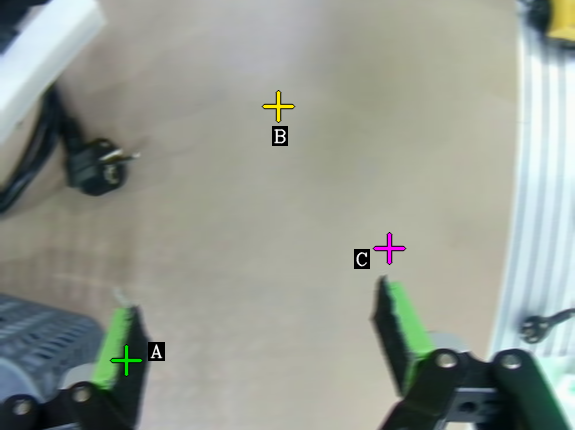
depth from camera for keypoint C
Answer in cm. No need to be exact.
~30 centimeters

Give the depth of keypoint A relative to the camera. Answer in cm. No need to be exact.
~10 centimeters

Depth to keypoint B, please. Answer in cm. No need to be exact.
~30 centimeters

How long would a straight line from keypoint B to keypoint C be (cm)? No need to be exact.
~13 centimeters

